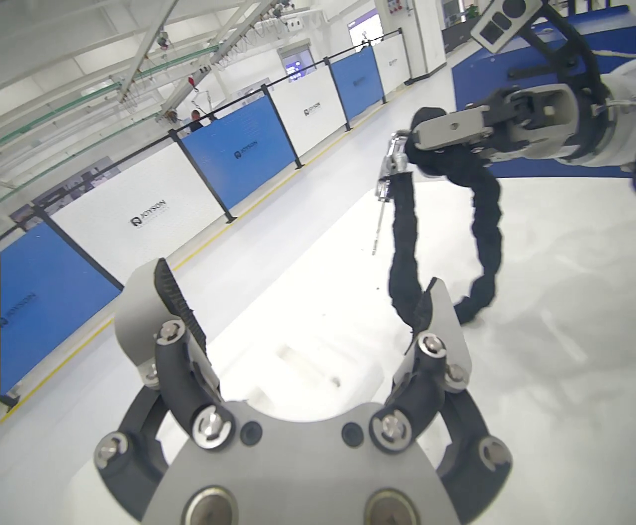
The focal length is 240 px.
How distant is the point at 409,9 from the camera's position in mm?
4215

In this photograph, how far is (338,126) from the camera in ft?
13.196

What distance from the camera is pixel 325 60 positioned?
3.585 metres

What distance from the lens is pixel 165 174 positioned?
248.7 centimetres

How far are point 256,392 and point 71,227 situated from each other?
2732 mm

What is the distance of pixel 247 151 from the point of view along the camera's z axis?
303.0 cm

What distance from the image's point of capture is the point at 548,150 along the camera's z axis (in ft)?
0.594

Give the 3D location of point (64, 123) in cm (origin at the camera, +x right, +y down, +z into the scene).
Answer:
(-446.9, -265.0, 400.4)

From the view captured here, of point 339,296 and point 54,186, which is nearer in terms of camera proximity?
point 339,296

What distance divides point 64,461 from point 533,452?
2069 millimetres

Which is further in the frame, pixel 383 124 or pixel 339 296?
pixel 383 124

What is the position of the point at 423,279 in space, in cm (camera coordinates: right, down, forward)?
(19.5, 2.1, 38.8)

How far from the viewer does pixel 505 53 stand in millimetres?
503

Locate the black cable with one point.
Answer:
(489, 224)

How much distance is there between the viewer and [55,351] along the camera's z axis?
2172 millimetres

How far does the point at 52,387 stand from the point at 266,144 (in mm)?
3404

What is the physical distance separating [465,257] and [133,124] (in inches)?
254.02

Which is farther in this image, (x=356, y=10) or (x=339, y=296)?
(x=356, y=10)
